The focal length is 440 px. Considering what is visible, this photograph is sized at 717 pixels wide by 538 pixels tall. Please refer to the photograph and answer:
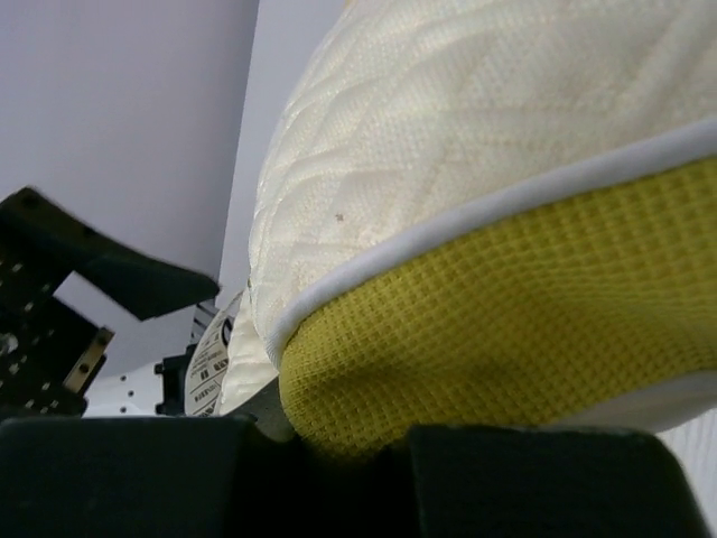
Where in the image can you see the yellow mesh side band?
(515,337)

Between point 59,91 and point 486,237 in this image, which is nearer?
point 486,237

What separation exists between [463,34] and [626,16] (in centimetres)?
2.6

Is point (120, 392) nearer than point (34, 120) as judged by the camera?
Yes

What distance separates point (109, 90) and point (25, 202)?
56.2 cm

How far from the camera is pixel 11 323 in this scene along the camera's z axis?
0.231m

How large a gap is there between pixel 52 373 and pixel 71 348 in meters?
0.018

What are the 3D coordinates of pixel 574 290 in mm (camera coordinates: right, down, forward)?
(30, 3, 62)

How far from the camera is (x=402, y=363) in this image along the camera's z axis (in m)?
0.066

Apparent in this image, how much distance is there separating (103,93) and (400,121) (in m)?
0.775

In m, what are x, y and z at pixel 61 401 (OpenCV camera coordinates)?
(-0.168, 0.072, 0.239)

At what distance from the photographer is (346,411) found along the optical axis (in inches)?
2.62

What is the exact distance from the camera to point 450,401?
0.218 ft

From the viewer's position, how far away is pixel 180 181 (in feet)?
2.586

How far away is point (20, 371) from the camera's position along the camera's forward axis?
229mm

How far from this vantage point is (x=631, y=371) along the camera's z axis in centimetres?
6.5

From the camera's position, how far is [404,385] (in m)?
0.068

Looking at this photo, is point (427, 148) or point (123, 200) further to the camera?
point (123, 200)
